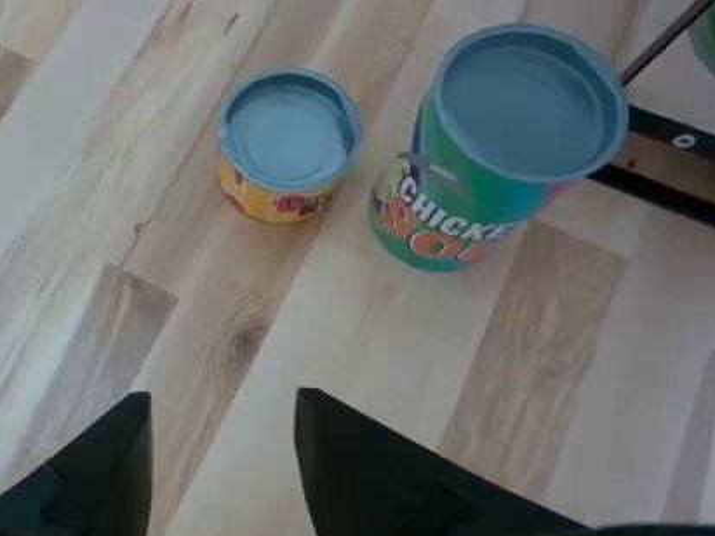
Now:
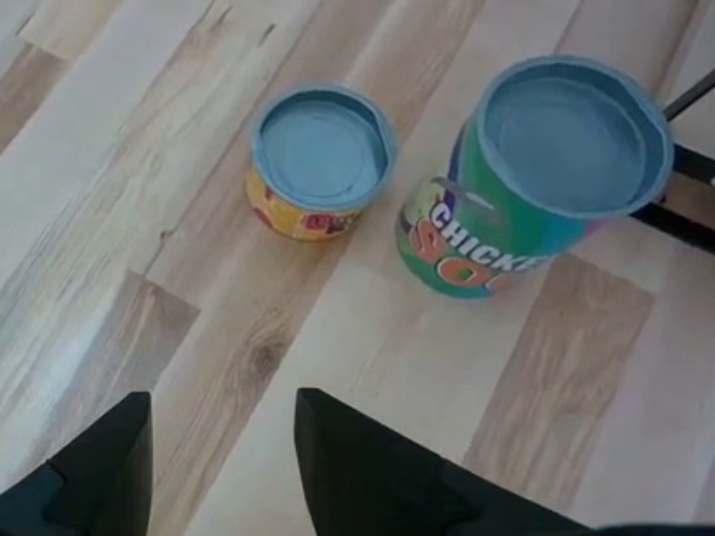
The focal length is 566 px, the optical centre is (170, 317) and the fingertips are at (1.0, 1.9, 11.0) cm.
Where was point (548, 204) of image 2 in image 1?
[510, 171]
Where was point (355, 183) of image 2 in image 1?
[324, 164]
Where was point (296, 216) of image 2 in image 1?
[267, 200]
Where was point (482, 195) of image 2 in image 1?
[445, 166]
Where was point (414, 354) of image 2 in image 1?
[393, 329]
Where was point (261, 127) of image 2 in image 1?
[228, 114]
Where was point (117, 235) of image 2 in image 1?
[93, 230]
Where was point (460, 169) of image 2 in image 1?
[422, 142]
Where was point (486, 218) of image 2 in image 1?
[450, 189]
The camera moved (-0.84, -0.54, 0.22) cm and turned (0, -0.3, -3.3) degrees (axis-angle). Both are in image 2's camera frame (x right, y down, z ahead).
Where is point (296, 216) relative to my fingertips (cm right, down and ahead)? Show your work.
In image 1: (267, 200)
Lens distortion: small
Corrected for the turn = (267, 200) rotated by (0, 0.3, 3.3) degrees = (277, 206)
Shift in x = 277 - 296 = -19 px
Pixels from centre = 277 - 170 = 107 px
Depth = (focal length * move right - pixels from centre * move ahead) / shift = (566 * (-0.84) - 107 * 0.22) / (-19) = (-475.44 - 23.54) / (-19) = -498.98 / (-19) = 26.3 cm
Right of the camera = (x - centre x) * depth / focal length = (296 - 170) * 26.3 / 566 = 5.9 cm
Down from the camera = (y - centre y) * depth / focal length = (216 - 317) * 26.3 / 566 = -4.7 cm
Offset = (right, down, depth) - fingertips = (5.9, -4.7, 26.3) - (1.0, 1.9, 11.0) = (4.9, -6.6, 15.3) cm
Would the fingertips close on that exact spot? no
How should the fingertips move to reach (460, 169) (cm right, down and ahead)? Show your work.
In image 1: (422, 142)
Lens distortion: small
Corrected for the turn = (422, 142) rotated by (0, 0.3, 3.3) degrees = (435, 156)
Shift in x = 435 - 460 = -25 px
Pixels from centre = 435 - 170 = 265 px
Depth = (focal length * move right - pixels from centre * move ahead) / shift = (566 * (-0.84) - 265 * 0.22) / (-25) = (-475.44 - 58.3) / (-25) = -533.74 / (-25) = 21.3 cm
Right of the camera = (x - centre x) * depth / focal length = (460 - 170) * 21.3 / 566 = 10.9 cm
Down from the camera = (y - centre y) * depth / focal length = (169 - 317) * 21.3 / 566 = -5.6 cm
Offset = (right, down, depth) - fingertips = (10.9, -5.6, 21.3) - (1.0, 1.9, 11.0) = (9.9, -7.5, 10.3) cm
Would the fingertips close on that exact spot? no
